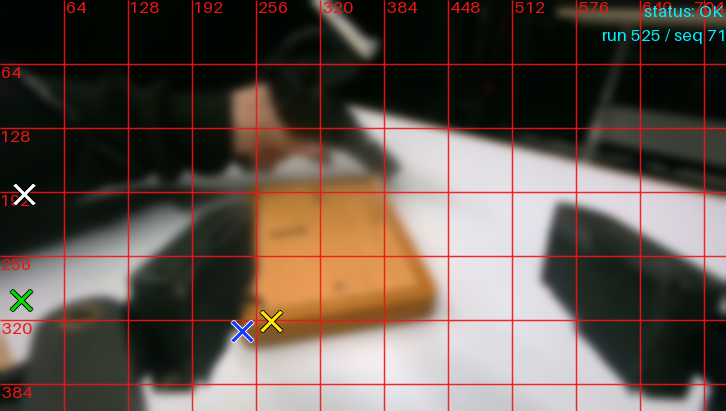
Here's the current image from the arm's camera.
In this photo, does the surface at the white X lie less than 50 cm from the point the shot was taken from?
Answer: Yes.
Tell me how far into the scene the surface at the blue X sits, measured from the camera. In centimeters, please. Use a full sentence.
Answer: The surface at the blue X sits 21.1 cm from the camera.
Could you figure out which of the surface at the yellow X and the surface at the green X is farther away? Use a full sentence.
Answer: Depth comparison of the surface at the yellow X and the surface at the green X: the farther is the surface at the green X.
